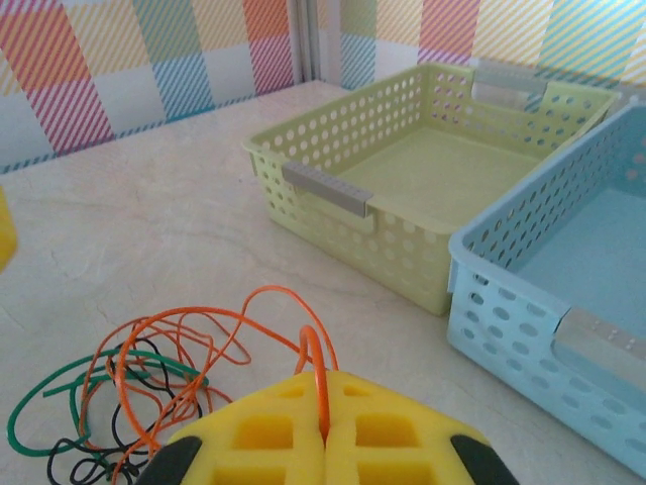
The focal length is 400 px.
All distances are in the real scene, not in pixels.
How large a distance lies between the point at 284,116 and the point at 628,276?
465 mm

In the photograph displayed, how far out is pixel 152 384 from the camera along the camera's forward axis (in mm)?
250

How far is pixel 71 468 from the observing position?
8.36 inches

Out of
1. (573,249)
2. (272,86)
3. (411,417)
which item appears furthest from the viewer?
(272,86)

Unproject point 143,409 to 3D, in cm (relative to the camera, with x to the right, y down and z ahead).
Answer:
(-10.5, 10.0, 23.7)

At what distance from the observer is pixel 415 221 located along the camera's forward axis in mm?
233

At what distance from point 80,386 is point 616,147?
469 millimetres

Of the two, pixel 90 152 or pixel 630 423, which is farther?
pixel 90 152

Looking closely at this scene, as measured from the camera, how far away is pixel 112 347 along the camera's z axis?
275mm

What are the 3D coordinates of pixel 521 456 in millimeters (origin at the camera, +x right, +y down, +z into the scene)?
(105, 110, 203)

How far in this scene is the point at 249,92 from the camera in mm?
729

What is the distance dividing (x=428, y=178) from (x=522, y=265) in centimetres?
15.1

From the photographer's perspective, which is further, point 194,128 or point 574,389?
point 194,128

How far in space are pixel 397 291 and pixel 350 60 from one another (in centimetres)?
52.7

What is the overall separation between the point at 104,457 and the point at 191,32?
609mm

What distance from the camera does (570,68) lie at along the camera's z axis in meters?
0.427

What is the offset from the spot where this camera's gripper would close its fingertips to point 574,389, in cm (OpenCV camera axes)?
(12.4, 3.6, 9.9)

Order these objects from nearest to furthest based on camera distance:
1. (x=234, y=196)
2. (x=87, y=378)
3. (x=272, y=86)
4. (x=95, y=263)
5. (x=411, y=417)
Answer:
(x=411, y=417) → (x=87, y=378) → (x=95, y=263) → (x=234, y=196) → (x=272, y=86)

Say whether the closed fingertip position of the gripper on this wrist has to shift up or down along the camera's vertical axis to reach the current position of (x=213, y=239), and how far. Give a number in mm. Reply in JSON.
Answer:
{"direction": "up", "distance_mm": 39}

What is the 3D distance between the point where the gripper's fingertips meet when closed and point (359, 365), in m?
0.167

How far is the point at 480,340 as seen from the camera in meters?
0.229

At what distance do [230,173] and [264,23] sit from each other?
1.228ft

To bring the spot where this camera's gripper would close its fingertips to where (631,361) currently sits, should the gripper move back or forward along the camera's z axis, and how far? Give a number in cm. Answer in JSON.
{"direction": "forward", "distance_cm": 5.8}

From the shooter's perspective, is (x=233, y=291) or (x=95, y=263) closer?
(x=233, y=291)

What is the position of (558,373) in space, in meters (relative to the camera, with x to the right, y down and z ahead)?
(0.119, 0.064, 0.195)

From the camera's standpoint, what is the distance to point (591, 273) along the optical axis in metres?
0.297

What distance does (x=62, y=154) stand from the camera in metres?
0.586
